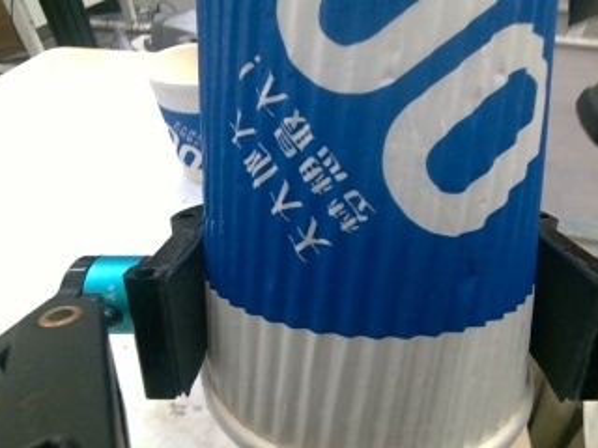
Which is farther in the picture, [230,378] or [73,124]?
[73,124]

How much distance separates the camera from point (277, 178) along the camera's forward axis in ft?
0.198

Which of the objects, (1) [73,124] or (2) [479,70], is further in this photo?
(1) [73,124]

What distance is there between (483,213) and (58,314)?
6.9cm

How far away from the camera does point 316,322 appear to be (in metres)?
0.063

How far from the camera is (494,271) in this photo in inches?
2.45

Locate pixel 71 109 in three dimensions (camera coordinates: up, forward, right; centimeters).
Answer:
(12.3, 44.4, -24.2)

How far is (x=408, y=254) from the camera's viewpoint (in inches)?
2.31

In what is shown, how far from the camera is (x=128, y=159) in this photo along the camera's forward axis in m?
0.372

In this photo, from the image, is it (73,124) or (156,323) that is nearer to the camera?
(156,323)

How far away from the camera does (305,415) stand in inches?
2.62

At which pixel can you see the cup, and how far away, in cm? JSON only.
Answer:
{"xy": [374, 232], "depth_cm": 5.8}

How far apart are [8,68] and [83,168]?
2.171 meters

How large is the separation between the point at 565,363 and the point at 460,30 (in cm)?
6.5

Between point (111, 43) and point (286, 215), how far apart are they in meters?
2.465

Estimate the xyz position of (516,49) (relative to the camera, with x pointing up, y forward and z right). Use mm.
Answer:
(23, 52, 29)

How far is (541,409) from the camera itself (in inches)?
11.32

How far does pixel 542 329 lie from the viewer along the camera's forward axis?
8.2cm
